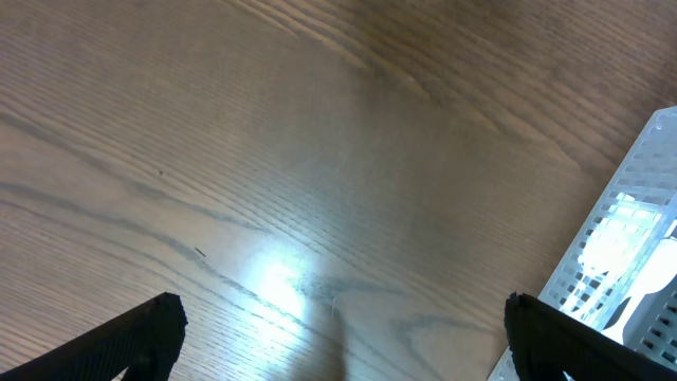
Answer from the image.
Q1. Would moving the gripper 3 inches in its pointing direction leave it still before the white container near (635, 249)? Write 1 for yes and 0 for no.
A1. 1

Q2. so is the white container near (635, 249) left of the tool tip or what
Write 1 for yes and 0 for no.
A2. 0

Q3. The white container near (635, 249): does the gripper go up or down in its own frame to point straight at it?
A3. down

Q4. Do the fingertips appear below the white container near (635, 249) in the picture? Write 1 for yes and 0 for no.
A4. 1

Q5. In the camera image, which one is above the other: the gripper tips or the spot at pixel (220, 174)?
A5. the spot at pixel (220, 174)

